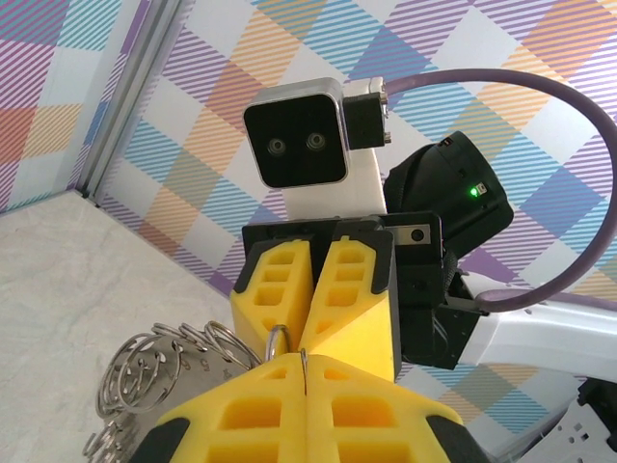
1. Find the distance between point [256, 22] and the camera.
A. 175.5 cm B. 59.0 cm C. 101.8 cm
B
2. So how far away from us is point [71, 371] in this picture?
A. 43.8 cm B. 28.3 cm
A
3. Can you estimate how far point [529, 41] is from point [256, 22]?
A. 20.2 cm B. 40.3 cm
B
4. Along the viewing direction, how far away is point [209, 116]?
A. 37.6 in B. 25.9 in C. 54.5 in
B
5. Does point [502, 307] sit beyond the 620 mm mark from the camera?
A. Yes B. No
B
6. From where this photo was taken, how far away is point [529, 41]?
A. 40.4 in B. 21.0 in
B
